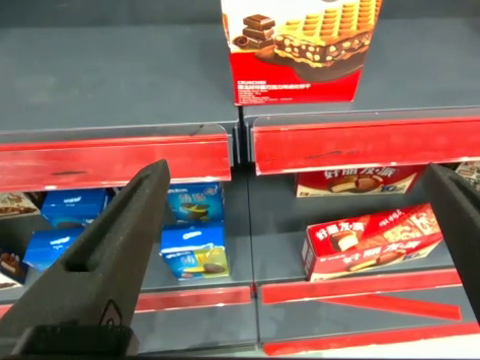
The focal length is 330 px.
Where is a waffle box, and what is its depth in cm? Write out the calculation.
Pixel: (300, 41)
Edge pixels: (230, 52), (366, 52)
Size in the image = 366 - 230 = 136 px
True size ≈ 9.3 cm
Distance = focal length · true size / size in the image = 330 · 9.3 / 136 = 22.6 cm
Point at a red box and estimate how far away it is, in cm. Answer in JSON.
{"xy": [372, 181], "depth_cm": 65.2}
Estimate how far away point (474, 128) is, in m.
0.262
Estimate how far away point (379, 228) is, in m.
0.525
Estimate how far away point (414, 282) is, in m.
0.601
